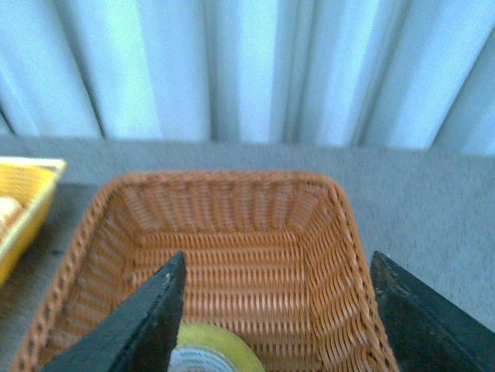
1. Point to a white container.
I don't see any white container in this image.
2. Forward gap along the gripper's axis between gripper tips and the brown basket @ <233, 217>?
Something like 19.6 cm.
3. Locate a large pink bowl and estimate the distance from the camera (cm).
This photo doesn't show any large pink bowl.
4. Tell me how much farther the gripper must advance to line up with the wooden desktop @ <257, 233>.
No wooden desktop in view, so I can't say.
